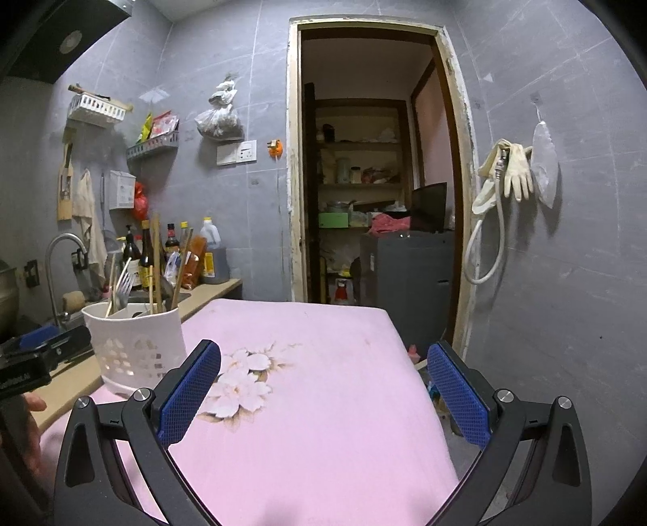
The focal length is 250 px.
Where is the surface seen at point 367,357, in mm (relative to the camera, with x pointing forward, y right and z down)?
(387, 76, 142)

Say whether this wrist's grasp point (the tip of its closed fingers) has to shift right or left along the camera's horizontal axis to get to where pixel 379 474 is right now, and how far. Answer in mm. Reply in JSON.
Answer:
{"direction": "right", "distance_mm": 53}

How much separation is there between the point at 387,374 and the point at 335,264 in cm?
191.3

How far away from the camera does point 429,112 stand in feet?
4.684

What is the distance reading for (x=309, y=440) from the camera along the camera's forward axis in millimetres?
220

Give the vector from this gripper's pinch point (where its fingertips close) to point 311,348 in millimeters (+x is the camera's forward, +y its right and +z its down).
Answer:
(300, -19, 102)

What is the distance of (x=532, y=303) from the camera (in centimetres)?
60.8

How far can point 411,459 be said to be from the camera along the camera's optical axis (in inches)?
7.06

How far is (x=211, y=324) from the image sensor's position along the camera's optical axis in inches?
20.44

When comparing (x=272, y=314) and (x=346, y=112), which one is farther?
(x=346, y=112)

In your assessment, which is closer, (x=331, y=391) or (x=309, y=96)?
(x=331, y=391)

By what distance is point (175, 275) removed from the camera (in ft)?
2.618

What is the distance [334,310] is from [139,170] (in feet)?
3.638

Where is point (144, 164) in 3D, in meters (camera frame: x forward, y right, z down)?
(0.892, -0.844, -0.507)

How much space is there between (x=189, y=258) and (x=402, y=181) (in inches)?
72.53

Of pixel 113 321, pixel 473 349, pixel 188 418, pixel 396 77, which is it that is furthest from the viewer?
pixel 396 77

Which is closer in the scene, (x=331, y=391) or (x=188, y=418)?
(x=188, y=418)

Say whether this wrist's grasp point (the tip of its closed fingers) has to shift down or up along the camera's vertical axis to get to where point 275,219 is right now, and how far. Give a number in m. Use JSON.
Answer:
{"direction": "up", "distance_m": 0.229}

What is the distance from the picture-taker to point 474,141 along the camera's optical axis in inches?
30.57

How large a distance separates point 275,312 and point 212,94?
0.976 metres

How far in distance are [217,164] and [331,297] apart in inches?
55.07

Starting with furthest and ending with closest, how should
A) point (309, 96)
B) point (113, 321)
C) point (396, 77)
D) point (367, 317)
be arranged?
point (396, 77) > point (309, 96) > point (367, 317) > point (113, 321)

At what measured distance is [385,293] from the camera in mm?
1295

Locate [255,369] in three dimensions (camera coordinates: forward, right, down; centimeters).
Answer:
(35.7, -10.2, 15.4)

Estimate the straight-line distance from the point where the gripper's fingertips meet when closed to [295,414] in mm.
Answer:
194

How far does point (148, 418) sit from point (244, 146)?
990mm

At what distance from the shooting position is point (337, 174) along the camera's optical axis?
2.083m
